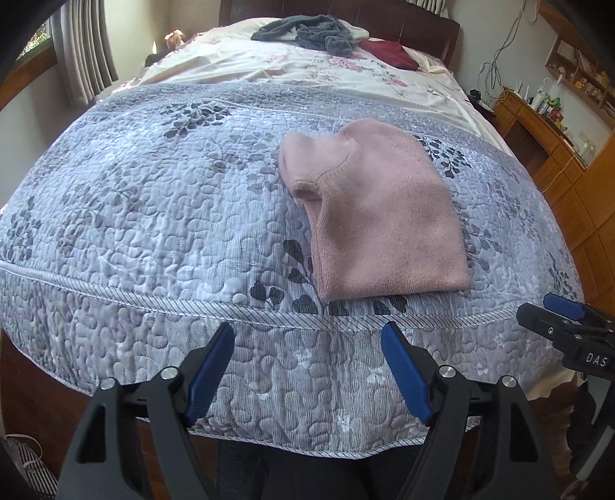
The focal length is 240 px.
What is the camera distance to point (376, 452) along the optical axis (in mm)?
191

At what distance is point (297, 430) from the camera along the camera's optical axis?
0.194 metres

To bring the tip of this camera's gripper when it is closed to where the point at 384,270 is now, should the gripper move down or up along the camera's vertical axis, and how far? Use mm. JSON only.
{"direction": "up", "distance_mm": 25}

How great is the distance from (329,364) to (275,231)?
0.541 ft

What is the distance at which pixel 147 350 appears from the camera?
0.655 ft

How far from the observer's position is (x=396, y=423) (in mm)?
202

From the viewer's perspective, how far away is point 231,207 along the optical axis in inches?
11.58

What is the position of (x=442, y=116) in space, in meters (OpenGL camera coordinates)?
(0.474, 0.507, -0.609)

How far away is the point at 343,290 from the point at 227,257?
0.435 ft

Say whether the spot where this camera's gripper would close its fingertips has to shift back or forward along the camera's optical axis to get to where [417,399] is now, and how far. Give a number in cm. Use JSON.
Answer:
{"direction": "back", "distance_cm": 5.8}

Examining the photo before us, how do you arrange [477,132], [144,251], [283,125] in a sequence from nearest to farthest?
[144,251], [283,125], [477,132]

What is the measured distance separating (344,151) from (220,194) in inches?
7.39

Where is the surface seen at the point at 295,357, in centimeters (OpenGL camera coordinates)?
(-1.3, -9.9, -23.2)

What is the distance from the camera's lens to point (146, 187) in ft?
0.926

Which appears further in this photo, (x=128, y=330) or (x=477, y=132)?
(x=477, y=132)

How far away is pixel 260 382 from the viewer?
8.17 inches

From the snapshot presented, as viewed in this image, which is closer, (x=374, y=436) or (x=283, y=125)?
(x=374, y=436)

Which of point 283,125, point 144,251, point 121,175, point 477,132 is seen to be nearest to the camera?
point 144,251

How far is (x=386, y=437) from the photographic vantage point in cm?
19.8

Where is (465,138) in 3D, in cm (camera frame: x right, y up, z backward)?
(51.2, 39.9, -56.2)

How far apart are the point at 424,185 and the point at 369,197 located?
8.2 centimetres

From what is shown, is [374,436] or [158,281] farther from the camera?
[158,281]

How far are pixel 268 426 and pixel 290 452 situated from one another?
4.3 centimetres

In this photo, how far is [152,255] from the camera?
24.3 centimetres

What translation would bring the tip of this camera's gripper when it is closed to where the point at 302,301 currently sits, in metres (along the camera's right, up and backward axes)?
(-0.005, -0.009, -0.127)

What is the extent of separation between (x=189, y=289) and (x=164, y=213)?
0.386 ft

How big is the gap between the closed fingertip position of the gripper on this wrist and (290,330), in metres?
0.120
